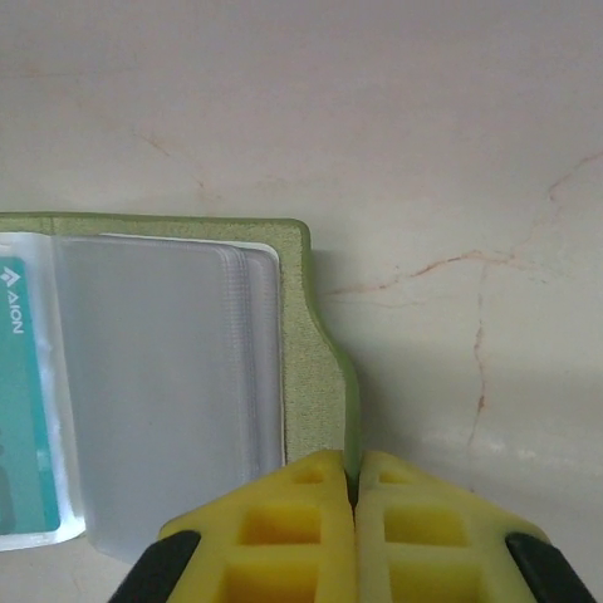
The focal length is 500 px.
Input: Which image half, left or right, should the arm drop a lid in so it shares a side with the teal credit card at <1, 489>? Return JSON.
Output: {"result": "left"}
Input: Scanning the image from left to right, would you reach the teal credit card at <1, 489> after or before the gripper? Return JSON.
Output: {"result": "before"}
